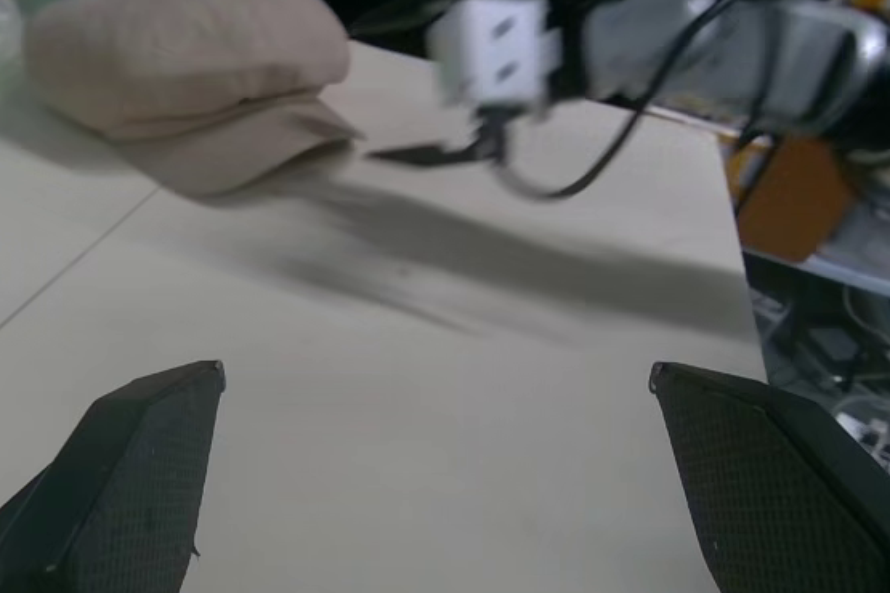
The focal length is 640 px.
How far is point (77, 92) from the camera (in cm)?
40.1
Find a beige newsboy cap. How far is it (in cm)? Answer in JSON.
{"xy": [199, 72], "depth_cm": 40.2}
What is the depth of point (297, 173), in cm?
45.7
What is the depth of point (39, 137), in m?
0.45
